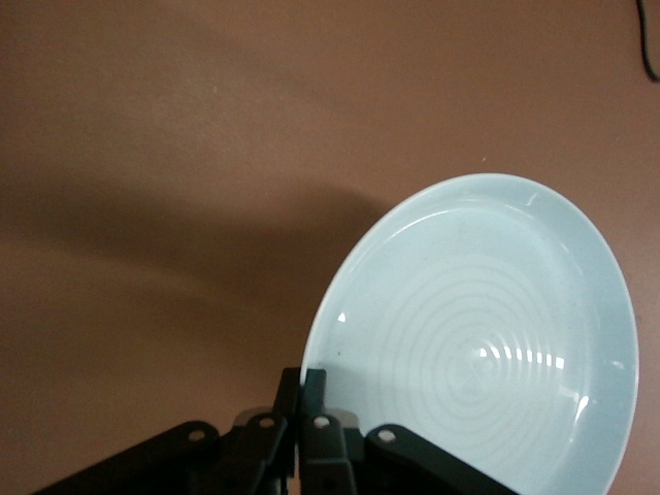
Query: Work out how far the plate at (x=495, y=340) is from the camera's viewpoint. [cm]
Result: 18.4 cm
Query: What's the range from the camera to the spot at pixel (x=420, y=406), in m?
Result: 0.173 m
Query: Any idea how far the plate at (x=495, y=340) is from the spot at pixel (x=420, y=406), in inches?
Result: 1.8 in
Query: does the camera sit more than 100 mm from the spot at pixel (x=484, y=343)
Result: yep
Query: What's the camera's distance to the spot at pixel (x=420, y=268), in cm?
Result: 17.0 cm
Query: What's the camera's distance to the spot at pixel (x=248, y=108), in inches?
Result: 11.4 in
